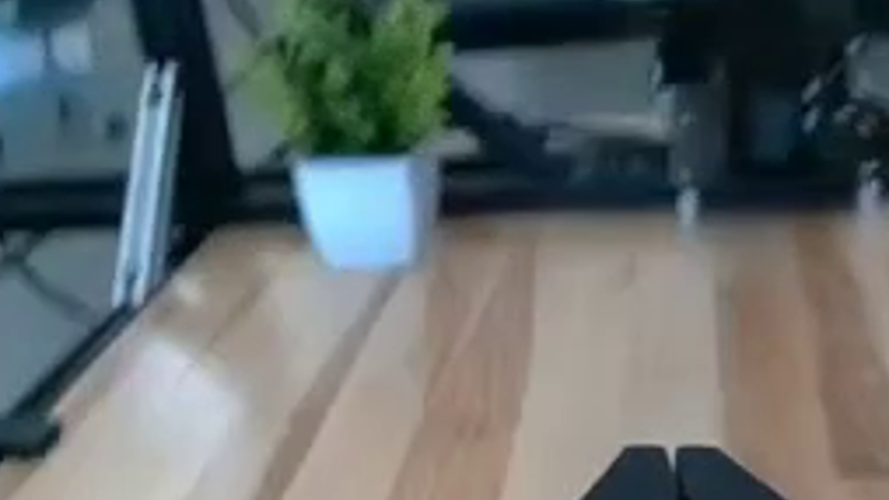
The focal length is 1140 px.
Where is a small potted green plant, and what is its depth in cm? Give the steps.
Pixel: (348, 64)
Edge pixels: (270, 113), (441, 127)
Size in the image = sqrt((441 - 270)^2 + (127 - 113)^2) = 172 px
Real size ≈ 9.1 cm
Distance = focal length * real size / size in the image = 1140 * 9.1 / 172 = 60.3 cm
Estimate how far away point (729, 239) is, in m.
0.657
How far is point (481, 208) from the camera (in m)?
0.721
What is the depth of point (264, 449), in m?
0.496
